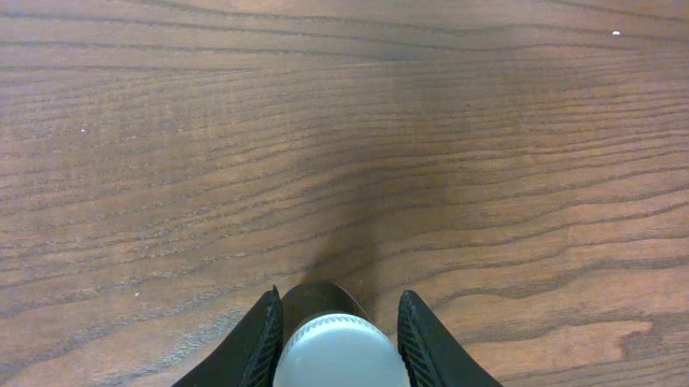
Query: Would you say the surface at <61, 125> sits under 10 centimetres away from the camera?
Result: no
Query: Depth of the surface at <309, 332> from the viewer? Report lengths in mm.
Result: That's 78 millimetres.
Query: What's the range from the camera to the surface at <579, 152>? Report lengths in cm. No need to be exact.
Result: That's 22 centimetres.
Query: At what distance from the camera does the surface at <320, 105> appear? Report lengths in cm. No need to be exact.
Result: It's 22 centimetres away.
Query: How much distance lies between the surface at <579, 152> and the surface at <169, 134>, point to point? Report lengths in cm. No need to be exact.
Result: approx 25 centimetres
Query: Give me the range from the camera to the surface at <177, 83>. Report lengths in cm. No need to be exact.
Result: 21 centimetres.
